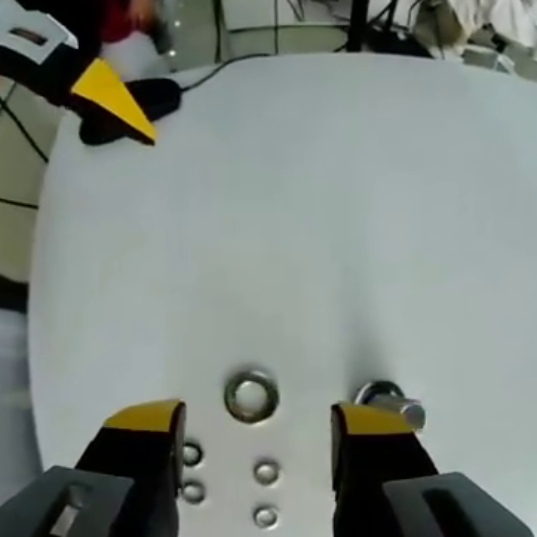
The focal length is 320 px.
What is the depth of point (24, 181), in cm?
121.0
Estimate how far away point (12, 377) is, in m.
0.210
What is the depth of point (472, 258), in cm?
20.5
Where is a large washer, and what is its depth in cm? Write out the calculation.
Pixel: (251, 393)
Opposite edges: (224, 396), (278, 396)
Size in the image = 278 - 224 = 54 px
Real size ≈ 3.4 cm
Distance = focal length · real size / size in the image = 320 · 3.4 / 54 = 20.1 cm
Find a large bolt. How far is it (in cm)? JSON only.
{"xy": [389, 401], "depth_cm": 14.6}
